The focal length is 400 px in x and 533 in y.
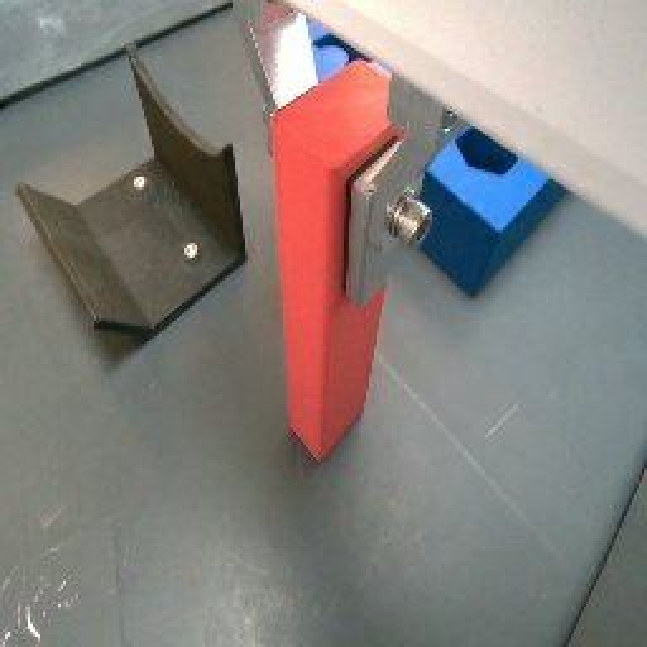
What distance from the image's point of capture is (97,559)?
0.652 ft

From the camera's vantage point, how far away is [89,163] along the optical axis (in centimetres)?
33.9

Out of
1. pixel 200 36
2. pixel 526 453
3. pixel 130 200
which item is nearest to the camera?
pixel 526 453

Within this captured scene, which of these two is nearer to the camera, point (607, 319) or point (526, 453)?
point (526, 453)

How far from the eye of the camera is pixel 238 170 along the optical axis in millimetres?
337

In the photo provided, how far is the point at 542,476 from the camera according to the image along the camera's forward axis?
8.76 inches

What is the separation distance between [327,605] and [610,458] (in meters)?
0.18

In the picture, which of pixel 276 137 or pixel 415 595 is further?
pixel 415 595

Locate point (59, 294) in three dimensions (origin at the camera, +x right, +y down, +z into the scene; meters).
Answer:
(-0.180, -0.015, 0.274)

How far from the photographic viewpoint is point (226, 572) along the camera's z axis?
0.20 meters

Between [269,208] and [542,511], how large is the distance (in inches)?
9.49

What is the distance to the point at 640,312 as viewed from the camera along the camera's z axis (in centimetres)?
27.7

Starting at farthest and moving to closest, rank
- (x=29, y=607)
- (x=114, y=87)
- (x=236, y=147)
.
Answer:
(x=114, y=87) → (x=236, y=147) → (x=29, y=607)

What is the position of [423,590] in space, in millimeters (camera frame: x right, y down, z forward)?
(54, 100, 196)

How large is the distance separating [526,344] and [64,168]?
1.250ft

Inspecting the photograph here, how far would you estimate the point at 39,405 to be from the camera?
236 millimetres

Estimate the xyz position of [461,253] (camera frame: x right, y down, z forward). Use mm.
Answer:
(99, -36, 269)

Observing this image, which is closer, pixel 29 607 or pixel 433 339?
pixel 29 607

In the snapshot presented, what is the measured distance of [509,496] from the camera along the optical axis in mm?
217

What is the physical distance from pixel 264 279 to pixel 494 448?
0.560 ft

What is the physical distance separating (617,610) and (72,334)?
0.32 meters

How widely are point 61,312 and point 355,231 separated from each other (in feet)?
0.76

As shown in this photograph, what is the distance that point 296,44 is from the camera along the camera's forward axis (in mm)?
135
